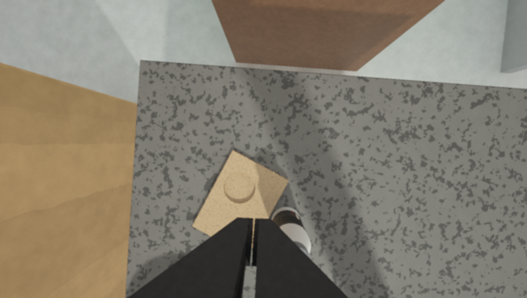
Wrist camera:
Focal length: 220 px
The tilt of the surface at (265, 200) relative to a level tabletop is 0 degrees.
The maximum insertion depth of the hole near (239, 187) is 0.6 centimetres.
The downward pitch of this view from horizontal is 88 degrees.
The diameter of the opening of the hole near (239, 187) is 4.6 centimetres.
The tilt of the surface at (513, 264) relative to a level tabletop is 0 degrees.
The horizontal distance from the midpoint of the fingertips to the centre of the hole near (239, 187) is 3.5 centimetres.
